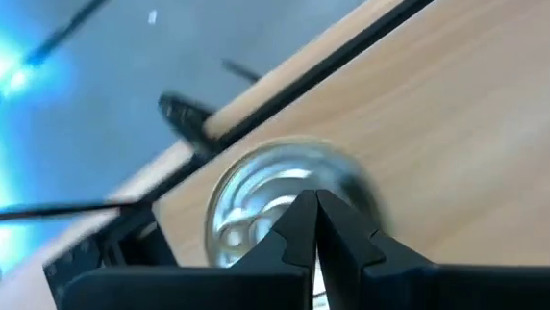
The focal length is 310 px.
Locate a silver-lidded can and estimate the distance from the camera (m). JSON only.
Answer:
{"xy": [283, 192], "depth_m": 0.177}

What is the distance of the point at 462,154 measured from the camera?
153 mm

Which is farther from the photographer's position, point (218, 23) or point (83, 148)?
point (83, 148)

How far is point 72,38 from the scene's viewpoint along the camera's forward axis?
3.207 ft

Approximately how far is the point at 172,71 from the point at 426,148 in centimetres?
79.2

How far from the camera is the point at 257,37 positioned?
75.4 centimetres

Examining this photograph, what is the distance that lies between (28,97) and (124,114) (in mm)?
402

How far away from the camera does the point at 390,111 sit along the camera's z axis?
0.167 meters

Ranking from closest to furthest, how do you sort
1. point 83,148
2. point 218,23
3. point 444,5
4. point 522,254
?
point 522,254 → point 444,5 → point 218,23 → point 83,148

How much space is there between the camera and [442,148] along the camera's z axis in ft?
0.513

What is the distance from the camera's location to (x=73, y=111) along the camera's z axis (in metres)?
0.945

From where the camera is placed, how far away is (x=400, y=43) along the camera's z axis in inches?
6.67

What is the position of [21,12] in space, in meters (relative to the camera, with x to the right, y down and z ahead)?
(-0.848, -0.476, 1.072)

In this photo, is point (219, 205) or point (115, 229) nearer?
point (219, 205)

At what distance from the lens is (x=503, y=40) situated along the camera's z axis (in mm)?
152

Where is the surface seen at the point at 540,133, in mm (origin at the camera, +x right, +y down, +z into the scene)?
(129, -10, 143)

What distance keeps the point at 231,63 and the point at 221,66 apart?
0.090 feet

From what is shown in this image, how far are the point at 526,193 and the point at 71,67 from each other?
3.745 ft
